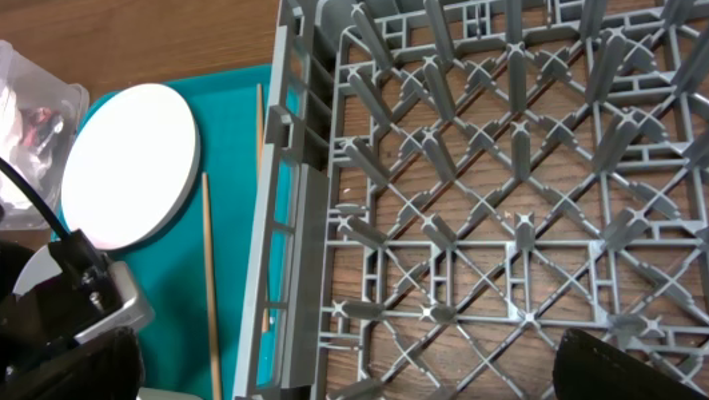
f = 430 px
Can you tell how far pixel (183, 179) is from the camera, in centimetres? 42.9 centimetres
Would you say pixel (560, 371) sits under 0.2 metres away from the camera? yes
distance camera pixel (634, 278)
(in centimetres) 28.2 centimetres
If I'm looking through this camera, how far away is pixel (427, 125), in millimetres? 365 millimetres
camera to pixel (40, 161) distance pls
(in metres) 0.487 metres
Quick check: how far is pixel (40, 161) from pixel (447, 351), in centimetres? 48.7 centimetres
